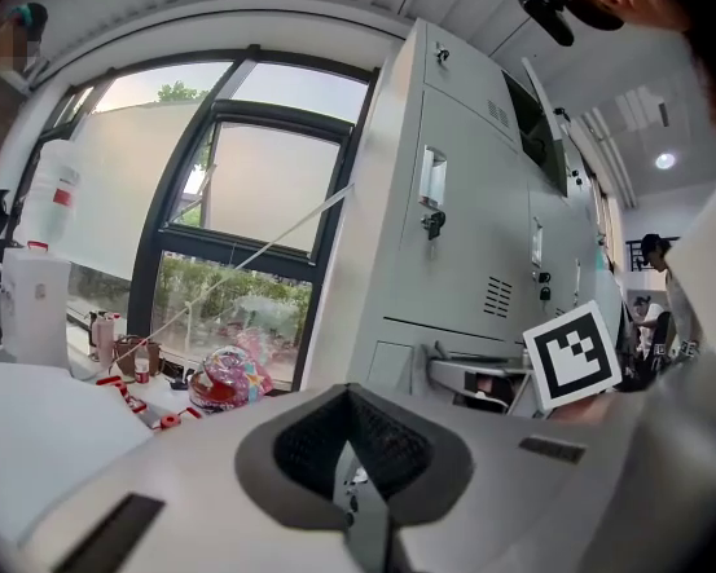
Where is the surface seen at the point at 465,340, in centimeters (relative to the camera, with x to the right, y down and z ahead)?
(16.8, 8.4, 28.0)

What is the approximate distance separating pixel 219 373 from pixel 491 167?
99.8 centimetres

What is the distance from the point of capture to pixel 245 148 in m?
0.913

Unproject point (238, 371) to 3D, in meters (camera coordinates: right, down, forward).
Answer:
(-0.456, 0.331, 0.637)

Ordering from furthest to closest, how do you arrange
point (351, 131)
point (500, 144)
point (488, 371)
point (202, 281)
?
1. point (351, 131)
2. point (202, 281)
3. point (500, 144)
4. point (488, 371)

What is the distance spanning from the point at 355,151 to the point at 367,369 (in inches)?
43.68

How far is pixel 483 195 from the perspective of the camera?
29.3cm

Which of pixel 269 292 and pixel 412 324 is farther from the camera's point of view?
pixel 269 292

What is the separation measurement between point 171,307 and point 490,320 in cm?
134.4

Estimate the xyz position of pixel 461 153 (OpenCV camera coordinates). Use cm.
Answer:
(18.1, -23.1, 28.2)

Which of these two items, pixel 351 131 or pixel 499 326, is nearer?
pixel 499 326

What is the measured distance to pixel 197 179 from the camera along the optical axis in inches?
33.46

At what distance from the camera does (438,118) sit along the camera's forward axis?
0.891 ft

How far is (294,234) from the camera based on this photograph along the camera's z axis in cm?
91.0

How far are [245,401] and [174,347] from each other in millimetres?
653

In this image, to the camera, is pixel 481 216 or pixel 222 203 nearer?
pixel 481 216

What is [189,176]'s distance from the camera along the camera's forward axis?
2.601ft

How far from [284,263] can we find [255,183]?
522 millimetres

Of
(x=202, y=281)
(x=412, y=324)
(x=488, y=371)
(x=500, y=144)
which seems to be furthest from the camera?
(x=202, y=281)

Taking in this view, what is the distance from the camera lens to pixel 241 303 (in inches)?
37.08

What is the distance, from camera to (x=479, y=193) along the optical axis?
29.1 centimetres

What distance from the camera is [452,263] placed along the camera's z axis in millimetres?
273

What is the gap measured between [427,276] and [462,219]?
11.5 centimetres
